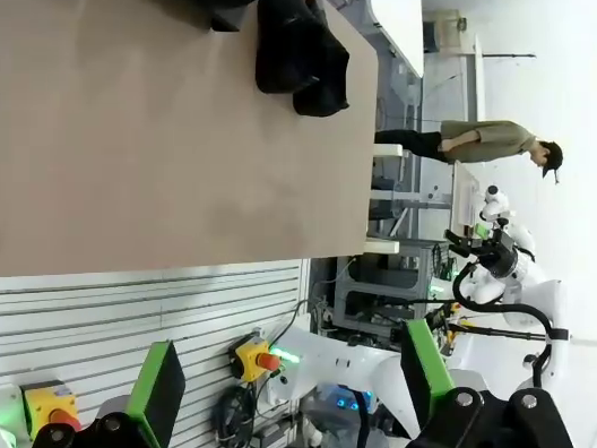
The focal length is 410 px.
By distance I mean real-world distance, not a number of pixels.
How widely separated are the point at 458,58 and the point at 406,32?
3333mm

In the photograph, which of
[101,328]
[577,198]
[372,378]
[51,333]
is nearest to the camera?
[51,333]

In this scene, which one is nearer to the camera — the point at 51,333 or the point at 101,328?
the point at 51,333

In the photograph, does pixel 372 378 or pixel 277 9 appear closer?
pixel 277 9

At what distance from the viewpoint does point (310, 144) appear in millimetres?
843

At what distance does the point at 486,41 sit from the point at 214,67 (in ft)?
14.888

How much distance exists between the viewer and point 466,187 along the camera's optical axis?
8.945 feet

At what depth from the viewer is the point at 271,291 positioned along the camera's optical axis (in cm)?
100.5

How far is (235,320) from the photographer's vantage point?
2.948 ft

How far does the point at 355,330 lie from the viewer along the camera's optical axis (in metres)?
2.939

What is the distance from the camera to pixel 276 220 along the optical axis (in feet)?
2.514

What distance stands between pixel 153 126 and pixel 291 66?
0.258 meters

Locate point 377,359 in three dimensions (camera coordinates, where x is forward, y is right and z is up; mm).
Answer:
(902, 182, -311)

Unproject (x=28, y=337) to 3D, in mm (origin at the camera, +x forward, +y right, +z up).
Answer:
(490, -389, -165)

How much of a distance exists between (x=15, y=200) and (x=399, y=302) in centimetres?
266.8

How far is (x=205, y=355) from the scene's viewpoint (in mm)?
822

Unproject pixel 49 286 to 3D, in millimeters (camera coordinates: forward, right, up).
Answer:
(524, -366, -93)

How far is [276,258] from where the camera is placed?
779mm

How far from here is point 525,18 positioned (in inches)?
149.60

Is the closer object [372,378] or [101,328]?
[101,328]

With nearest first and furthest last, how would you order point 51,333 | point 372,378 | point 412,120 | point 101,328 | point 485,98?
1. point 51,333
2. point 101,328
3. point 372,378
4. point 485,98
5. point 412,120

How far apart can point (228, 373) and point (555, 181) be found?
4031mm

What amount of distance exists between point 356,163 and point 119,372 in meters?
0.744
